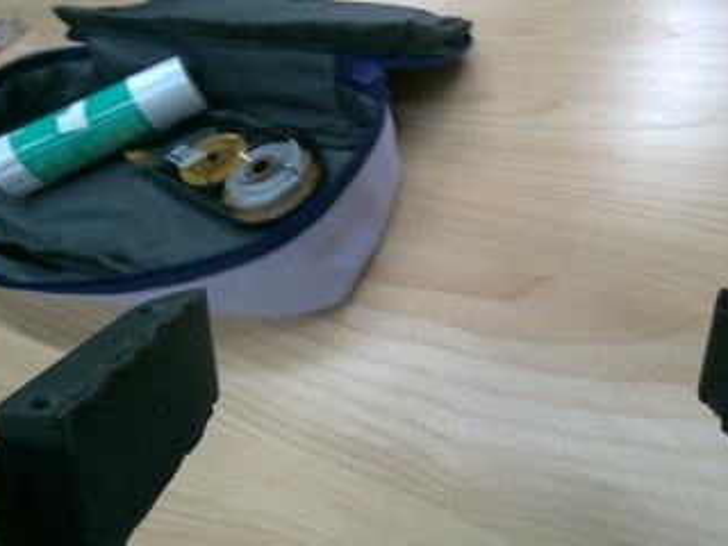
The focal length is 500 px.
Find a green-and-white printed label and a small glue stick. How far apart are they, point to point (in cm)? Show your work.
Green-and-white printed label: pixel (89, 130), depth ≈ 21.8 cm
Small glue stick: pixel (123, 114), depth ≈ 21.9 cm
Difference in the image plane ≈ 1.6 cm
Depth difference = 21.9 − 21.8 = 0.1 cm
Straight-line distance = √(difference in the image plane² + depth difference²) = √(1.6² + 0.1²) = 1.6 cm
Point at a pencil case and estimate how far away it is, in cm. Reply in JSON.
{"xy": [105, 240], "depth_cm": 20.5}
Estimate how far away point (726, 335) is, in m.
0.077
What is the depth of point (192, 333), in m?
0.077
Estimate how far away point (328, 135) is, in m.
0.227
